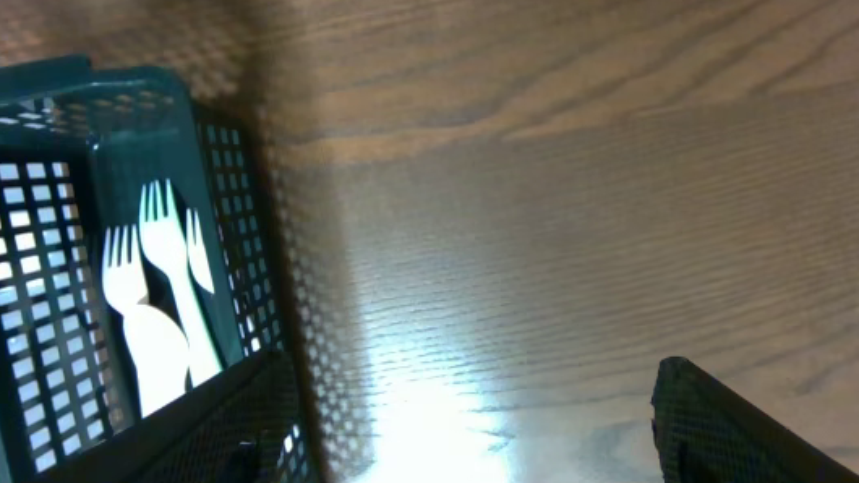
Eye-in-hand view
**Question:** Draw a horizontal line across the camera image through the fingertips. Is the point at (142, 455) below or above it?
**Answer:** below

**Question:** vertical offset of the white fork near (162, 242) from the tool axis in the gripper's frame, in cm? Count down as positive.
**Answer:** 7.9

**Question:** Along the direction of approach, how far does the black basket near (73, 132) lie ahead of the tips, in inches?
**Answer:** 8.0

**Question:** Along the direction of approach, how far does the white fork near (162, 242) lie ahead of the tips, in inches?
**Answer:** 7.7

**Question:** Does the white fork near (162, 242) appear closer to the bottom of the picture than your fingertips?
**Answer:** no

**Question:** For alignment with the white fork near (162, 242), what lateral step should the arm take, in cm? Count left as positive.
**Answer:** 18.2

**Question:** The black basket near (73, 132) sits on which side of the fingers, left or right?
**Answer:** left

